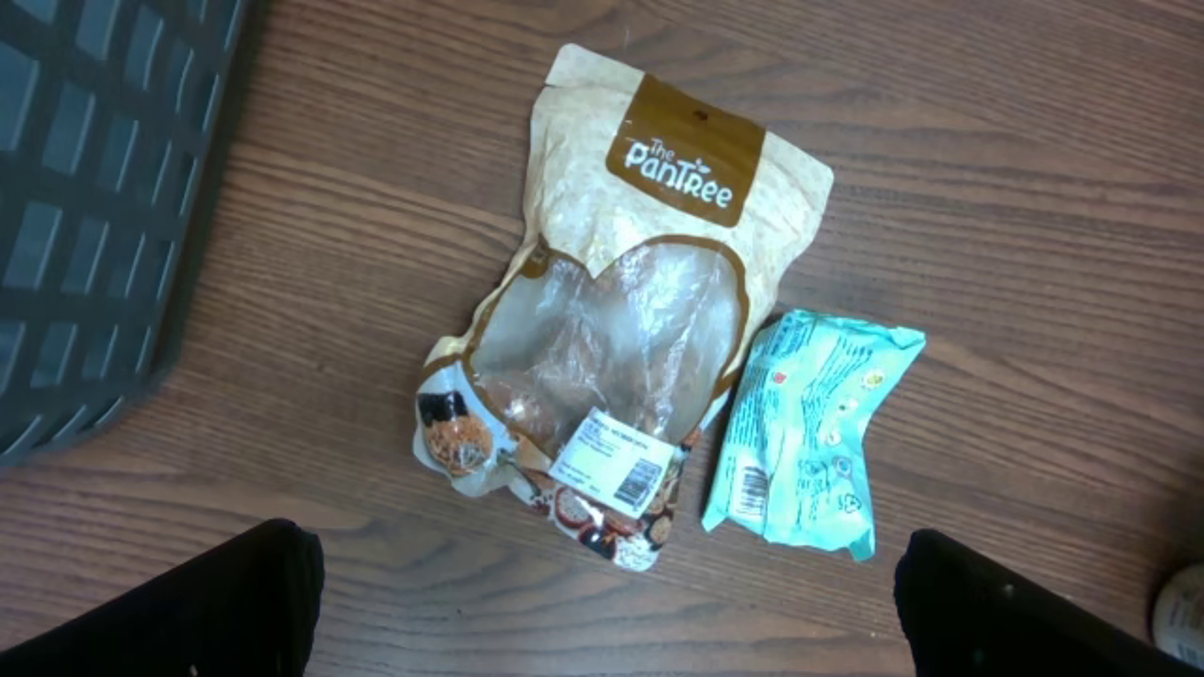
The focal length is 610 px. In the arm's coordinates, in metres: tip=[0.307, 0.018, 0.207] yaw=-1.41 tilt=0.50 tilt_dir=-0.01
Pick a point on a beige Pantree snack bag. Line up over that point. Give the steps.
Beige Pantree snack bag: pixel (570, 395)
Spot straight below the gripper: (563, 429)
Error right in the image ≈ 0.002 m
Error up in the image ≈ 0.015 m
Image right, in the arm's axes = (cos(yaw), sin(yaw)) = (cos(-1.41), sin(-1.41)) = (0.160, -0.987)
Image up, in the arm's axes = (-sin(yaw), cos(yaw)) = (0.987, 0.160)
Move = error right × image right + error up × image up = 0.002 × (0.160, -0.987) + 0.015 × (0.987, 0.160) = (0.015, 0.000) m
Goal = tip + move = (0.307, 0.018) + (0.015, 0.000) = (0.322, 0.018) m
Length of the move = √(0.015² + 0.000²) = 0.015 m
Lined up to begin with (within 0.02 m)? 0.015 < 0.02, so yes
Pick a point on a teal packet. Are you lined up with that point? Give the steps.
Teal packet: pixel (830, 363)
Spot straight below the gripper: (563, 429)
Error right in the image ≈ 0.123 m
Error up in the image ≈ 0.031 m
Image right, in the arm's axes = (cos(yaw), sin(yaw)) = (cos(-1.41), sin(-1.41)) = (0.160, -0.987)
Image up, in the arm's axes = (-sin(yaw), cos(yaw)) = (0.987, 0.160)
Move = error right × image right + error up × image up = 0.123 × (0.160, -0.987) + 0.031 × (0.987, 0.160) = (0.050, -0.116) m
Goal = tip + move = (0.307, 0.018) + (0.050, -0.116) = (0.357, -0.098) m
Length of the move = √(0.050² + (-0.116)²) = 0.126 m
Lined up (within 0.02 m)? 0.126 ≥ 0.02, so no
